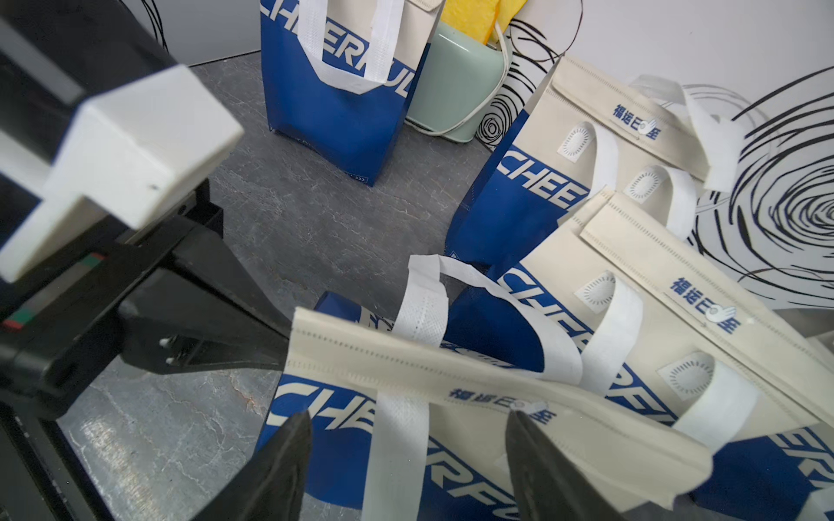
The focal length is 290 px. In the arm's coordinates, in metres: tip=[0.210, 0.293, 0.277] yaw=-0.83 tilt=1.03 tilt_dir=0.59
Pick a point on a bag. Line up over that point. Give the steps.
Bag: pixel (334, 109)
Spot straight below the gripper: (387, 432)
Offset right in the picture ≈ -0.069 m
Offset up in the picture ≈ 0.349 m
Picture right, in the arm's axes = (cos(yaw), sin(yaw)) = (cos(-0.83), sin(-0.83)) = (0.675, -0.738)
Picture up, in the arm's axes = (-sin(yaw), cos(yaw)) = (0.738, 0.675)
Move = offset right × picture right + offset up × picture up = -0.069 × (0.675, -0.738) + 0.349 × (0.738, 0.675) = (0.211, 0.286) m
Target = tip + move = (0.210, 0.293) + (0.211, 0.286) = (0.421, 0.579) m
Distance to move = √(0.211² + 0.286²) = 0.355 m
Lined up already (within 0.02 m)? 0.355 ≥ 0.02, so no
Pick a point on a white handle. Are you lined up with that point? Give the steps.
White handle: pixel (378, 58)
Spot straight below the gripper: (387, 432)
Offset right in the picture ≈ -0.023 m
Offset up in the picture ≈ 0.305 m
Picture right, in the arm's axes = (cos(yaw), sin(yaw)) = (cos(-0.83), sin(-0.83)) = (0.675, -0.738)
Picture up, in the arm's axes = (-sin(yaw), cos(yaw)) = (0.738, 0.675)
Move = offset right × picture right + offset up × picture up = -0.023 × (0.675, -0.738) + 0.305 × (0.738, 0.675) = (0.210, 0.223) m
Target = tip + move = (0.210, 0.293) + (0.210, 0.223) = (0.420, 0.516) m
Distance to move = √(0.210² + 0.223²) = 0.306 m
Lined up (within 0.02 m)? 0.306 ≥ 0.02, so no
